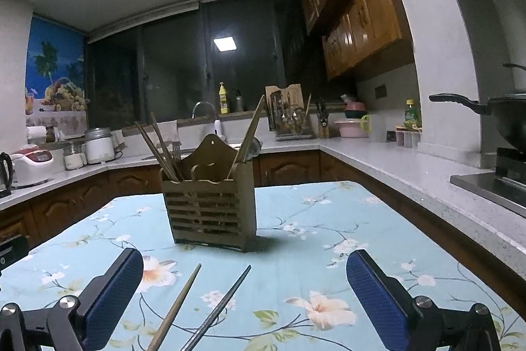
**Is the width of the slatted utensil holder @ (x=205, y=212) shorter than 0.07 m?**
no

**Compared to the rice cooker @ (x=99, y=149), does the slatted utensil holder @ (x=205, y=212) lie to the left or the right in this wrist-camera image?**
right

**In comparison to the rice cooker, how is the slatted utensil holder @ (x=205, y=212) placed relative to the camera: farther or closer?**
closer

